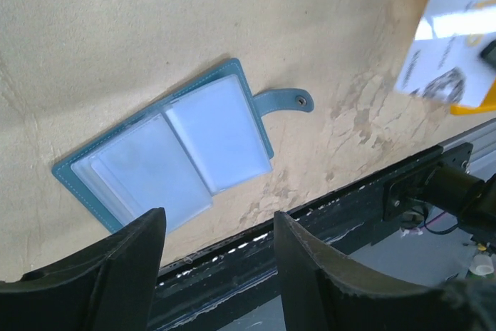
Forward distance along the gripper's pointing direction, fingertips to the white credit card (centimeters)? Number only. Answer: 9.5
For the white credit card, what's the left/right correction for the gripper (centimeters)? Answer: right by 14.2
